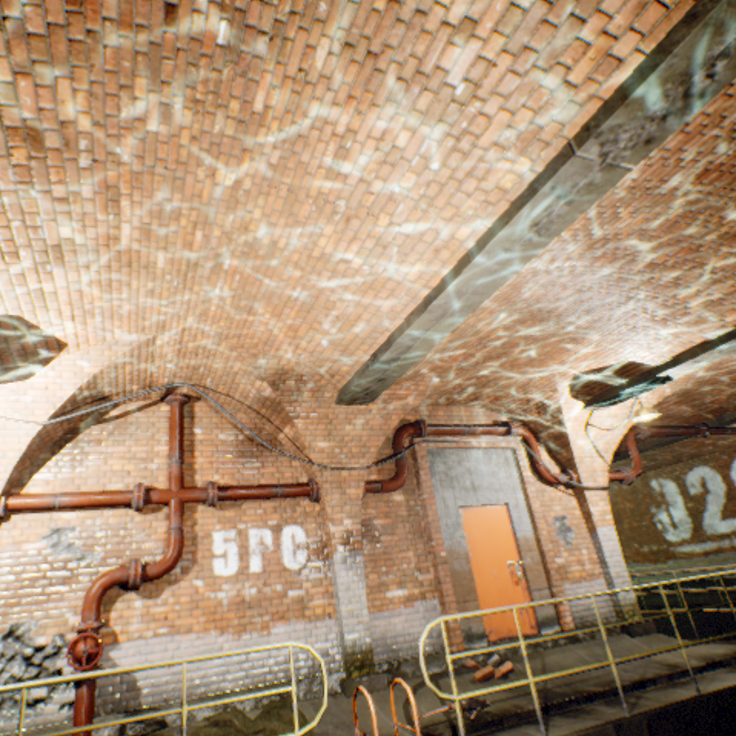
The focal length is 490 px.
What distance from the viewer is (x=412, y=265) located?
192 inches

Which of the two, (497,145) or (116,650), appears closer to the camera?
(497,145)

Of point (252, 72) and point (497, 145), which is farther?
point (497, 145)

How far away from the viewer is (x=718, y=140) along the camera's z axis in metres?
4.22

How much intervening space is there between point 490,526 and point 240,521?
4445 mm

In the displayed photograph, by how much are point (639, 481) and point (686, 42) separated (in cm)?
1936

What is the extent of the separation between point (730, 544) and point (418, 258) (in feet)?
57.0

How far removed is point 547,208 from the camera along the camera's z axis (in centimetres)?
408

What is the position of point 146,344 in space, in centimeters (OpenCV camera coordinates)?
(-273, -29, 585)

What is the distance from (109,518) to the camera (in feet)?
21.2

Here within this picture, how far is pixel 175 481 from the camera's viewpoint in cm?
685

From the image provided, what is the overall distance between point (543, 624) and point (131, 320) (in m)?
7.98

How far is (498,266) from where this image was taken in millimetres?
4730

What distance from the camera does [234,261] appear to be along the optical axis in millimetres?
4772

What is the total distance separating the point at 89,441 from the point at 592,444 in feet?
29.6

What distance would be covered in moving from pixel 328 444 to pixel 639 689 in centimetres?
548

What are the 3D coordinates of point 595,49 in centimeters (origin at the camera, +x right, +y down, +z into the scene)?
(137, -193, 313)

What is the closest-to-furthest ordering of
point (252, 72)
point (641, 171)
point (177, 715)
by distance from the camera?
point (252, 72) < point (641, 171) < point (177, 715)

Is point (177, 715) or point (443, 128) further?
point (177, 715)

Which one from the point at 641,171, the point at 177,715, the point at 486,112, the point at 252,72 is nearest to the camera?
the point at 252,72

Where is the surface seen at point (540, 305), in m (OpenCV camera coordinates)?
(2.16, -0.80, 6.46)

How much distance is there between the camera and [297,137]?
361cm

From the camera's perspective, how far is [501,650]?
26.0 feet
